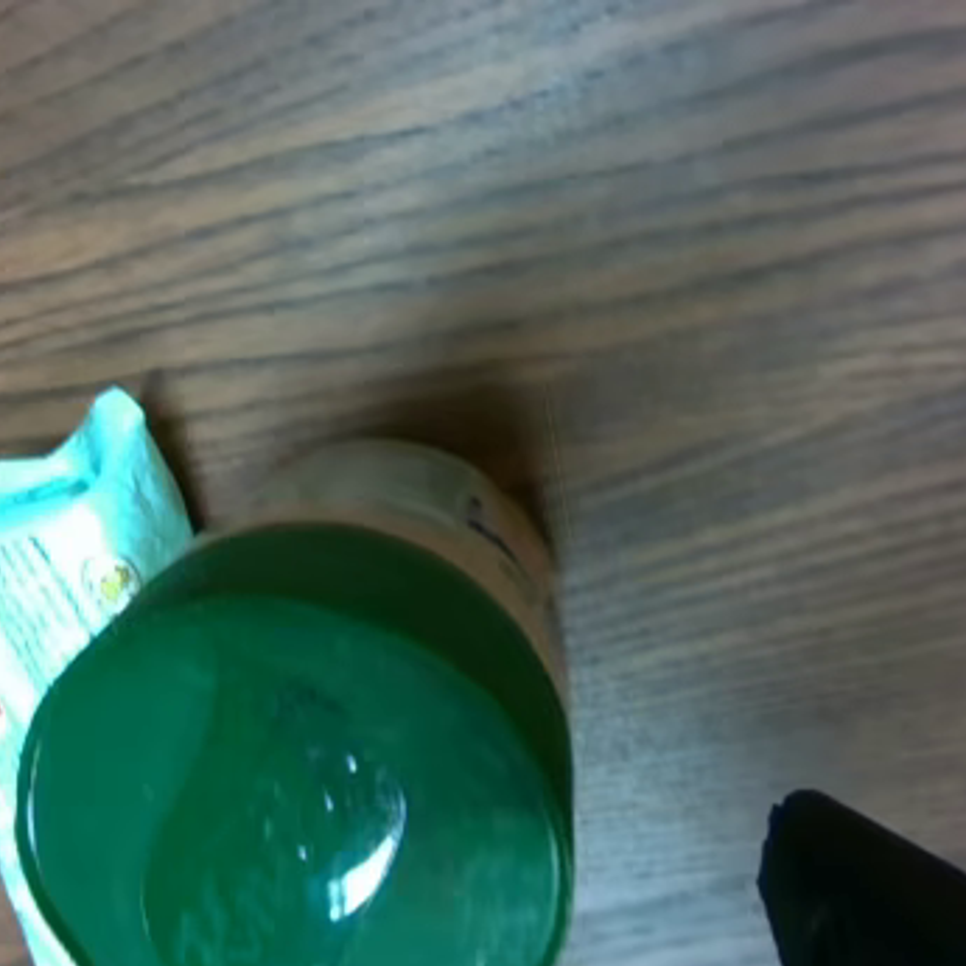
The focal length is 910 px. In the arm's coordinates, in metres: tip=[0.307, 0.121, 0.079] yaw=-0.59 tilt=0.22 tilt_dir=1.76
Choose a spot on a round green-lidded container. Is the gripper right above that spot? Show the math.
Round green-lidded container: at (298, 838)
Where the gripper would land: (361, 807)
Error right in the image: about -0.007 m
Error up in the image: about -0.004 m
Image right, in the arm's axes = (cos(yaw), sin(yaw)) = (cos(-0.59), sin(-0.59)) = (0.831, -0.556)
Image up, in the arm's axes = (-sin(yaw), cos(yaw)) = (0.556, 0.831)
Move = error right * image right + error up * image up = -0.007 * (0.831, -0.556) + (-0.004) * (0.556, 0.831) = (-0.008, 0.001) m
Target = tip + move = (0.307, 0.121) + (-0.008, 0.001) = (0.299, 0.122) m
Distance to move = sqrt((-0.008)^2 + 0.001^2) = 0.008 m
Lined up (within 0.02 m)? 0.008 < 0.02, so yes
